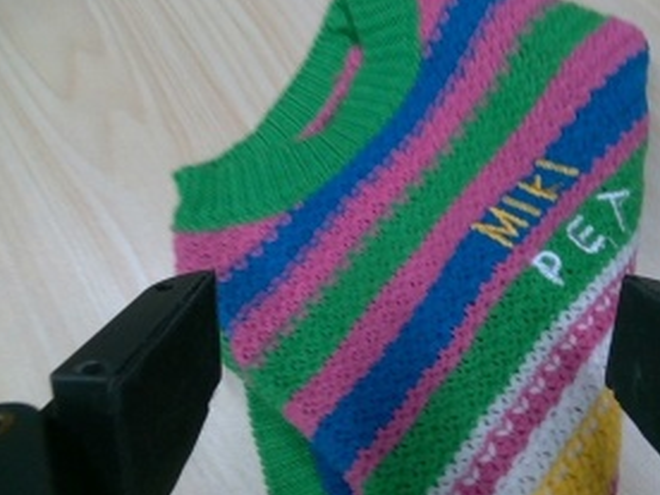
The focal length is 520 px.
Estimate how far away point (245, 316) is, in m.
0.15
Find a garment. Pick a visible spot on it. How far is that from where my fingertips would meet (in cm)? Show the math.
Where the fingertips would meet: at (404, 290), depth ≈ 11.2 cm
Garment: at (410, 223), depth ≈ 15.6 cm
Forward = object depth − fingertip depth = 15.6 − 11.2 = 4.4 cm
Right of the fingertips ≈ 0.5 cm
Down from the fingertips ≈ -1.8 cm
Distance = √(forward² + right² + down²) = √(4.4² + 0.5² + (-1.8)²) = 4.8 cm
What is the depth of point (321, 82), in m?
0.19
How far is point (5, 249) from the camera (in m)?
0.20
